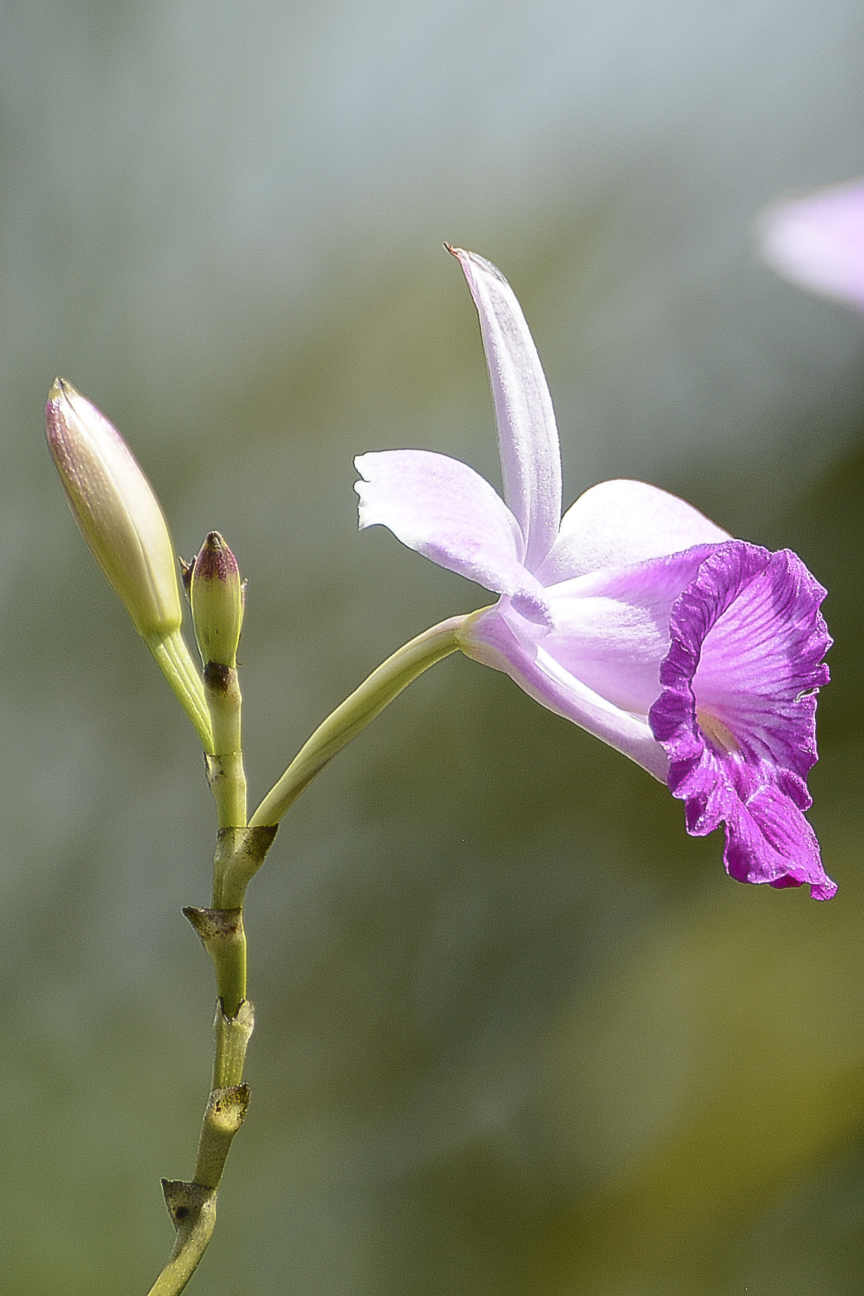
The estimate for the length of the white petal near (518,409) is 3 centimetres.
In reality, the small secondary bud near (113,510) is 1 centimetre wide.
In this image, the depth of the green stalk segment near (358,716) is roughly 18 centimetres.
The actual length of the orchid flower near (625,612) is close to 8 centimetres.
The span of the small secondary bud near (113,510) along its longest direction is 3 centimetres.
